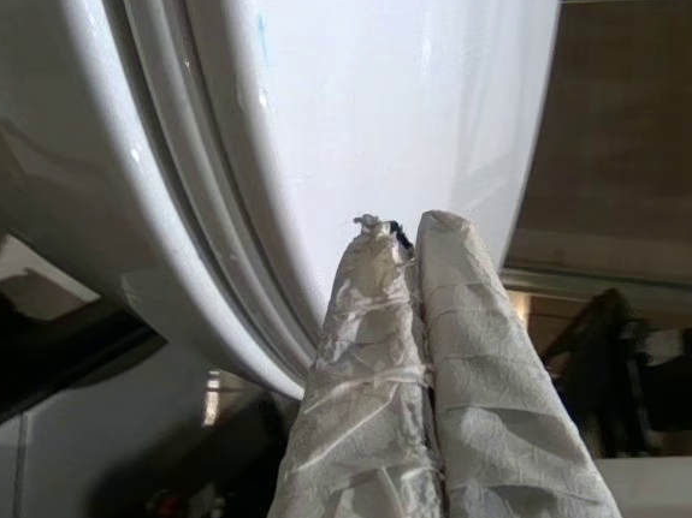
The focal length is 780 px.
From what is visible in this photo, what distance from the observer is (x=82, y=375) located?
0.429 meters

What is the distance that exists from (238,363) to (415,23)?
13.7 centimetres

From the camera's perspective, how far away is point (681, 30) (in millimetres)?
1536

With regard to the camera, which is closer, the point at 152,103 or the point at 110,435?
the point at 152,103

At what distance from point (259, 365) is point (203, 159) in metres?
0.091

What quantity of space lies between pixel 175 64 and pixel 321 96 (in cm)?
4.9

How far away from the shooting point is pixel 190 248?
233 mm

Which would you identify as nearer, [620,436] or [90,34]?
[90,34]

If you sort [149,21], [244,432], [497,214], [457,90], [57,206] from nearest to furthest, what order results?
[149,21] → [57,206] → [457,90] → [497,214] → [244,432]

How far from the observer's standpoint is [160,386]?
1.624ft

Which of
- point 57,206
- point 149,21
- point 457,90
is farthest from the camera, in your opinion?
point 457,90

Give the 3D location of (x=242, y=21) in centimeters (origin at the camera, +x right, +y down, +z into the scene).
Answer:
(-2.5, -5.7, 19.0)

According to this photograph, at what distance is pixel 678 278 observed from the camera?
1229 mm

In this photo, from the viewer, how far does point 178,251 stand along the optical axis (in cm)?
23.2

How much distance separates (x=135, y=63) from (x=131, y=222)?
4.8 cm

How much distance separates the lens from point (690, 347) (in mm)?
651

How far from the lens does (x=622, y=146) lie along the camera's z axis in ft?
5.349

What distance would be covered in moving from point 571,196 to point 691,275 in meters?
0.505

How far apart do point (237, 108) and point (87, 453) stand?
310mm

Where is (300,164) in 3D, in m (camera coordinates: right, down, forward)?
(-0.013, -0.027, 0.222)

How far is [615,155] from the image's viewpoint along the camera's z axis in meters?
1.641

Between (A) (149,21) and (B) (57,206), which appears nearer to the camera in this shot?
(A) (149,21)

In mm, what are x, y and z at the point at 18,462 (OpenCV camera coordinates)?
(-169, 105, 397)
